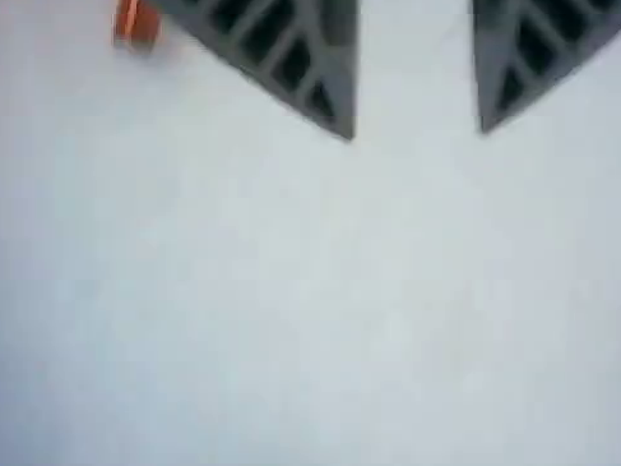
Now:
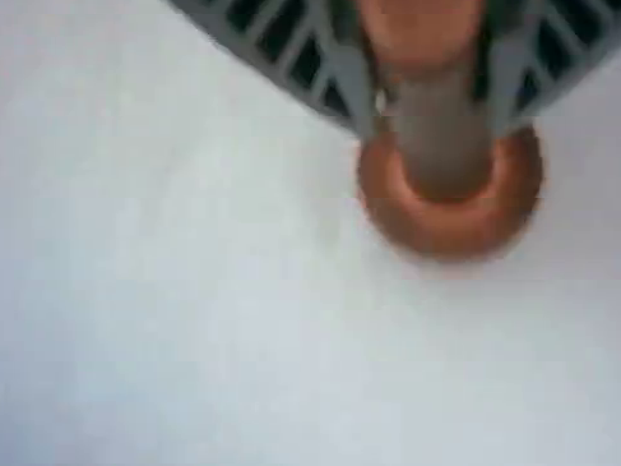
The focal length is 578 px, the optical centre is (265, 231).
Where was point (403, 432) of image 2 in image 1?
[270, 286]
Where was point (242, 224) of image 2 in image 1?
[206, 149]
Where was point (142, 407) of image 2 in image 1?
[124, 246]
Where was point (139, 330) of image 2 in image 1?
[134, 198]
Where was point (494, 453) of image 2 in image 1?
[317, 307]
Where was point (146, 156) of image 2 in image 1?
[161, 101]
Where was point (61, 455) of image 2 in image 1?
[67, 267]
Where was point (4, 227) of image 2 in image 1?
[71, 123]
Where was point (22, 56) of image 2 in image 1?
[107, 33]
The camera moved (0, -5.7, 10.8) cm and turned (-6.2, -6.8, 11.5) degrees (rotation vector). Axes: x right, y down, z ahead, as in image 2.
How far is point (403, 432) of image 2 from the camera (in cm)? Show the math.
Match in image 1: (270, 286)
Lens distortion: small
With the camera's turn undone = (270, 286) rotated by (6.2, 6.8, -11.5) degrees = (343, 215)
Disparity in y = 215 - 432 = -217 px
Pixels from centre = 215 - 231 = -16 px
Depth = (focal length × move down - pixels from centre × move ahead) / disparity = (578 × (-5.7) - (-16) × 10.8) / (-217) = (-3294.6 - (-172.8)) / (-217) = -3121.8 / (-217) = 14.4 cm
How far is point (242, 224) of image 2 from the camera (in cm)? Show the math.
Match in image 1: (206, 149)
Lens distortion: small
With the camera's turn undone = (206, 149) rotated by (6.2, 6.8, -11.5) degrees = (252, 92)
Disparity in y = 92 - 224 = -132 px
Pixels from centre = 92 - 231 = -139 px
Depth = (focal length × move down - pixels from centre × move ahead) / disparity = (578 × (-5.7) - (-139) × 10.8) / (-132) = (-3294.6 - (-1501.2)) / (-132) = -1793.4 / (-132) = 13.6 cm
